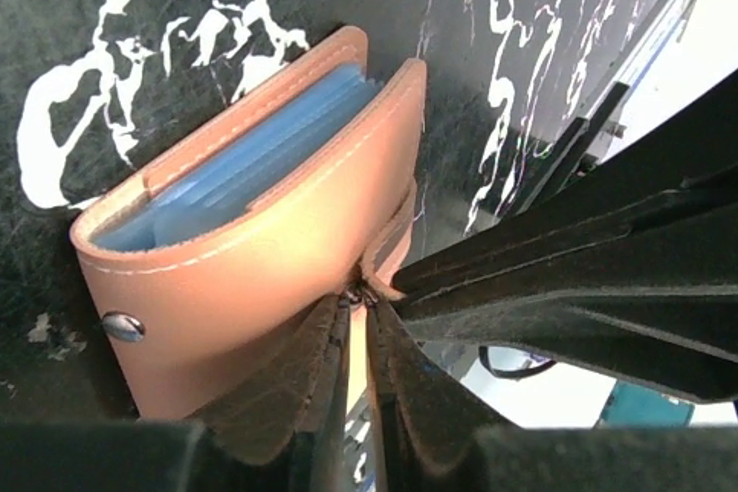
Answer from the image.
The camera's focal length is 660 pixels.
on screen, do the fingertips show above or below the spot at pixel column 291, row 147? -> Below
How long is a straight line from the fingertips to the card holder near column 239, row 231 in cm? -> Around 5.4 centimeters
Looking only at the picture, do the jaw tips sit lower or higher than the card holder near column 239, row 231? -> Lower
